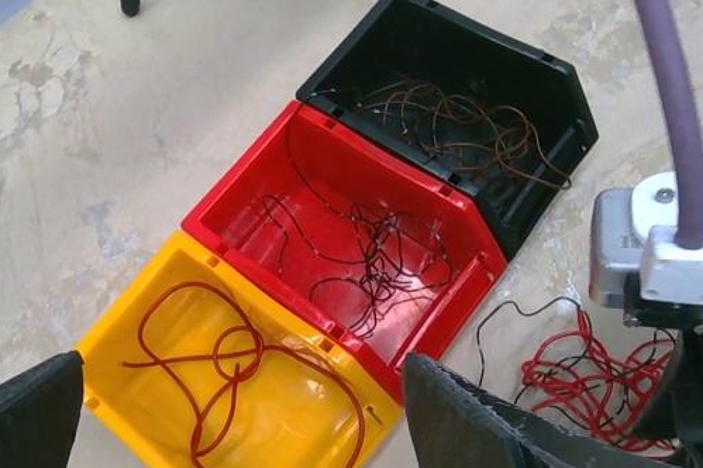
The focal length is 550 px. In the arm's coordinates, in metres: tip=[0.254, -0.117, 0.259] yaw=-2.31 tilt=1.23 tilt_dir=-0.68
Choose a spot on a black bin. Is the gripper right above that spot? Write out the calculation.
Black bin: pixel (445, 38)
Where the gripper would land: (312, 443)
Offset right in the picture ≈ 0.112 m
Offset up in the picture ≈ 0.273 m
Picture right, in the arm's axes = (cos(yaw), sin(yaw)) = (cos(-2.31), sin(-2.31)) = (-0.674, -0.739)
Picture up, in the arm's axes = (-sin(yaw), cos(yaw)) = (0.739, -0.674)
Move = offset right × picture right + offset up × picture up = 0.112 × (-0.674, -0.739) + 0.273 × (0.739, -0.674) = (0.126, -0.267) m
Target = tip + move = (0.254, -0.117) + (0.126, -0.267) = (0.380, -0.384) m
Length of the move = √(0.126² + (-0.267)²) = 0.295 m
Lined up (within 0.02 m)? 0.295 ≥ 0.02, so no
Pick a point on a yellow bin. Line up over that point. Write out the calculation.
Yellow bin: pixel (276, 426)
Where the gripper would land: (312, 443)
Offset right in the picture ≈ -0.023 m
Offset up in the picture ≈ 0.012 m
Picture right, in the arm's axes = (cos(yaw), sin(yaw)) = (cos(-2.31), sin(-2.31)) = (-0.674, -0.739)
Picture up, in the arm's axes = (-sin(yaw), cos(yaw)) = (0.739, -0.674)
Move = offset right × picture right + offset up × picture up = -0.023 × (-0.674, -0.739) + 0.012 × (0.739, -0.674) = (0.024, 0.009) m
Target = tip + move = (0.254, -0.117) + (0.024, 0.009) = (0.278, -0.108) m
Length of the move = √(0.024² + 0.009²) = 0.026 m
Lined up before the move (within 0.02 m)? 0.026 ≥ 0.02, so no
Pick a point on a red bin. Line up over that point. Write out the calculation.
Red bin: pixel (234, 200)
Where the gripper would land: (312, 443)
Offset right in the picture ≈ -0.042 m
Offset up in the picture ≈ 0.154 m
Picture right, in the arm's axes = (cos(yaw), sin(yaw)) = (cos(-2.31), sin(-2.31)) = (-0.674, -0.739)
Picture up, in the arm's axes = (-sin(yaw), cos(yaw)) = (0.739, -0.674)
Move = offset right × picture right + offset up × picture up = -0.042 × (-0.674, -0.739) + 0.154 × (0.739, -0.674) = (0.142, -0.073) m
Target = tip + move = (0.254, -0.117) + (0.142, -0.073) = (0.396, -0.190) m
Length of the move = √(0.142² + (-0.073)²) = 0.160 m
Lined up before the move (within 0.02 m)? 0.160 ≥ 0.02, so no
